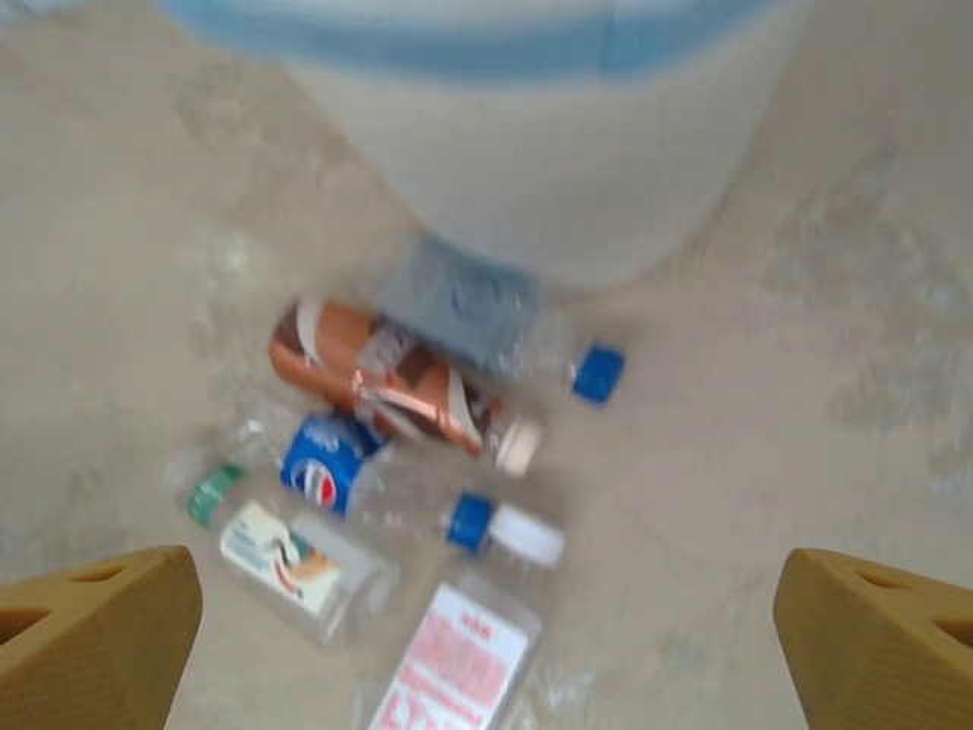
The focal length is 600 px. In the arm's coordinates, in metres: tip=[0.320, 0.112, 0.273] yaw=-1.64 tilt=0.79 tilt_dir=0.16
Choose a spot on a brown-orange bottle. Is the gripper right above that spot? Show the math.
Brown-orange bottle: pixel (388, 382)
Where the gripper would land: (593, 553)
Error right in the picture ≈ -0.103 m
Error up in the picture ≈ 0.090 m
Picture right, in the arm's axes = (cos(yaw), sin(yaw)) = (cos(-1.64), sin(-1.64)) = (-0.069, -0.998)
Picture up, in the arm's axes = (-sin(yaw), cos(yaw)) = (0.998, -0.069)
Move = error right × picture right + error up × picture up = -0.103 × (-0.069, -0.998) + 0.090 × (0.998, -0.069) = (0.097, 0.097) m
New position = tip + move = (0.320, 0.112) + (0.097, 0.097) = (0.417, 0.209) m
Distance to move = √(0.097² + 0.097²) = 0.137 m
Lined up (within 0.02 m)? 0.137 ≥ 0.02, so no
